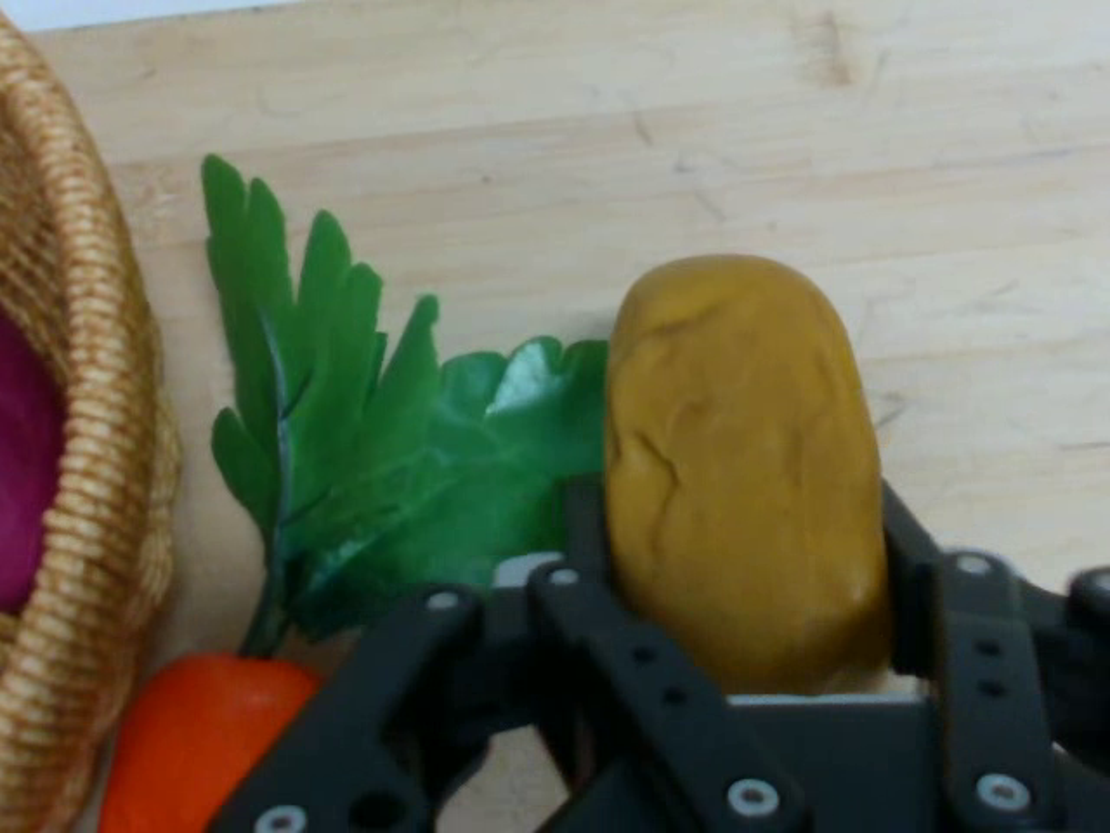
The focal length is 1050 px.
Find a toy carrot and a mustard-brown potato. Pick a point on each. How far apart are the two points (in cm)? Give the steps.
Toy carrot: pixel (193, 748), depth ≈ 17.8 cm
Mustard-brown potato: pixel (737, 452), depth ≈ 16.4 cm
Offset across the image ≈ 10.3 cm
Depth offset = 17.8 - 16.4 = 1.4 cm
Distance = sqrt(offset across the image^2 + depth offset^2) = sqrt(10.3^2 + 1.4^2) = 10.4 cm
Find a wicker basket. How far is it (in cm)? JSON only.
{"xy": [104, 436], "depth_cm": 15.7}
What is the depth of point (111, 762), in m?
0.188
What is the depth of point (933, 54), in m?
0.261
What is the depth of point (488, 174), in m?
0.258
